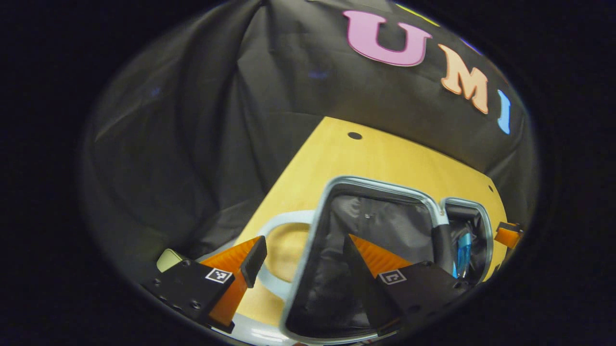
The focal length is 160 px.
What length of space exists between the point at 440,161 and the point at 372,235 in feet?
1.86

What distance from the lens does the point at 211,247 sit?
24.01 inches

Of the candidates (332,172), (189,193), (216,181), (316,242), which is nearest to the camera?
(316,242)

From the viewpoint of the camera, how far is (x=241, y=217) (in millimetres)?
720

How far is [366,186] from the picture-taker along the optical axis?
0.829ft

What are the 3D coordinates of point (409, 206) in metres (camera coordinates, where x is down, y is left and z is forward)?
(0.063, -0.190, 0.239)

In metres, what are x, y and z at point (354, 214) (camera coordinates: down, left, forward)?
(0.069, -0.075, 0.236)

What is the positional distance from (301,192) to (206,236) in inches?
24.07

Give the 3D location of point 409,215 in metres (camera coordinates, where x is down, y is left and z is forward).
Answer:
(0.079, -0.181, 0.226)

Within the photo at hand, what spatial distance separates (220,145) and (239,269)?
22.60 inches

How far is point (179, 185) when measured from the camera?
1.322ft

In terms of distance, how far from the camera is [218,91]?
1.316 feet

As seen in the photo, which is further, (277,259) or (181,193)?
(181,193)

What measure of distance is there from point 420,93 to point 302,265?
0.65 metres

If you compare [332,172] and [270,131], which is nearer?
[332,172]

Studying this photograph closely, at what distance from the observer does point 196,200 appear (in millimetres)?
493

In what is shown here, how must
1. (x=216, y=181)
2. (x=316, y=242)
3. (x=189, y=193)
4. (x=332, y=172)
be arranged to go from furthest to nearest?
(x=216, y=181), (x=189, y=193), (x=332, y=172), (x=316, y=242)

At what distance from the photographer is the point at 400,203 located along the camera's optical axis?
0.810 feet

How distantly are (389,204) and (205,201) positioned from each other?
648mm

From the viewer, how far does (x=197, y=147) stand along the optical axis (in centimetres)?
43.4

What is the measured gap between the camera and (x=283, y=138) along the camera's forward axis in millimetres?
657

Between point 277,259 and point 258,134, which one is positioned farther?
point 258,134

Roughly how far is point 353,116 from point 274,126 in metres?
0.33
